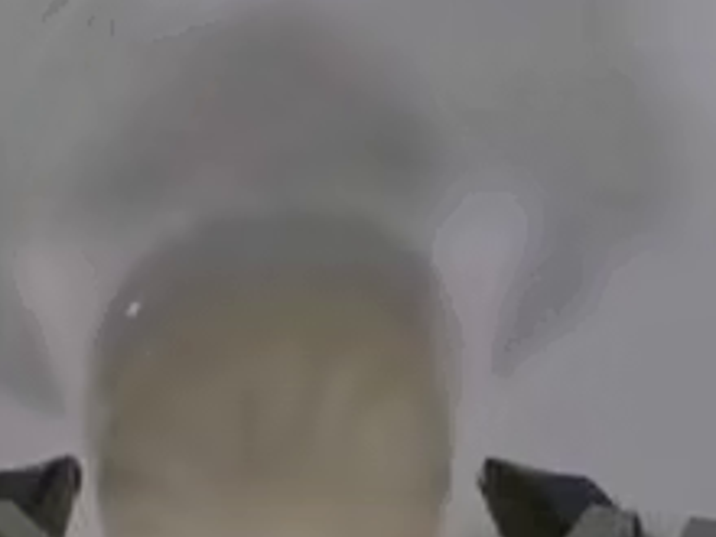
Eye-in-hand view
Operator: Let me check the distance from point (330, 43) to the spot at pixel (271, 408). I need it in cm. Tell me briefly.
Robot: Roughly 8.7 cm.
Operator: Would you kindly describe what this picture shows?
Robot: A blurry close-up shows a large, rounded, beige-grey object against a pale grey surface with soft shadows, with dark gripper tips at the lower edges.
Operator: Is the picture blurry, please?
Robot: Yes, it is.
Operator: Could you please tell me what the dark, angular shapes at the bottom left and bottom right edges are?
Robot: They appear to be the tips of the gripper's fingers.
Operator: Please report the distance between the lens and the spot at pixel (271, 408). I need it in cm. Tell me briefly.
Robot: Roughly 25.2 cm from the viewpoint.
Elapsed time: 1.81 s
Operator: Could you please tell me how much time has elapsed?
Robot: 1.81 seconds
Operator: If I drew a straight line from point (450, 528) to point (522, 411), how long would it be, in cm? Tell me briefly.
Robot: Estimated: 3.6 cm.
